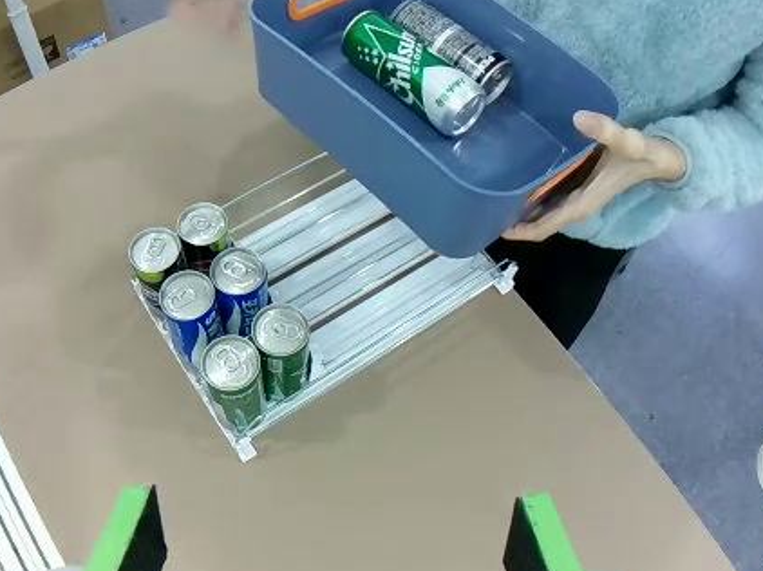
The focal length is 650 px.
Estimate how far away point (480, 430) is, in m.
0.683
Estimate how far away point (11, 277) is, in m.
0.745
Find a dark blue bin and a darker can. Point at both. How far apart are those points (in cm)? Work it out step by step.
Dark blue bin: at (460, 190), depth ≈ 43.0 cm
Darker can: at (187, 291), depth ≈ 58.5 cm
Offset in the image plane ≈ 22.6 cm
Depth offset = 58.5 - 43.0 = 15.5 cm
Straight-line distance = √(offset in the image plane² + depth offset²) = √(22.6² + 15.5²) = 27.4 cm
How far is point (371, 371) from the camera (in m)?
0.709
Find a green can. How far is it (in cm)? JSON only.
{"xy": [384, 51], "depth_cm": 52.1}
